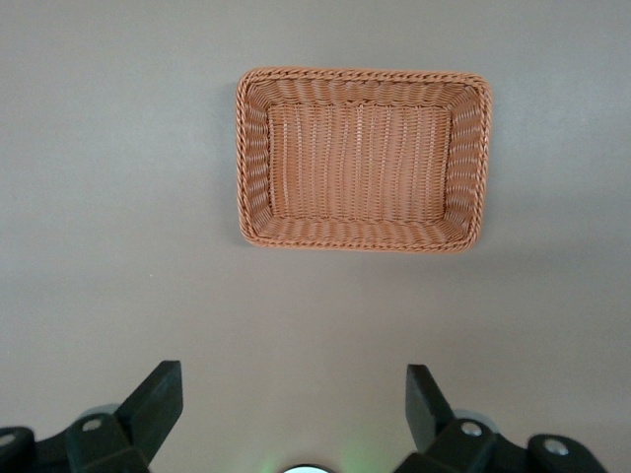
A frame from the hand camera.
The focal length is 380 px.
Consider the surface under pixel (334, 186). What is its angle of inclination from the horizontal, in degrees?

Approx. 0 deg.

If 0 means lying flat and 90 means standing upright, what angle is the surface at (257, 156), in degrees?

Approx. 67 deg.

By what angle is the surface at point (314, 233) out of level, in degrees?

Approx. 66 deg.

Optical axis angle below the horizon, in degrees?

Approx. 79 deg.

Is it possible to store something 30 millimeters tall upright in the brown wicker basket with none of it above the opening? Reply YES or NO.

YES.

